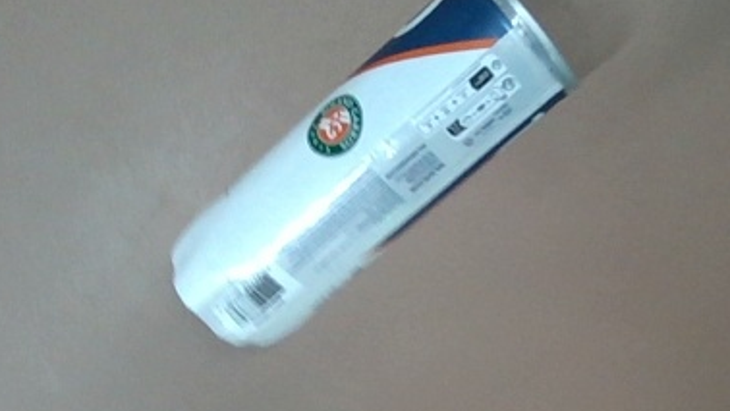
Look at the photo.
Give the true size of the can along its longest axis.
Answer: 21.0 centimeters
Tell me the width of the can in the real world.
Answer: 6.8 centimeters
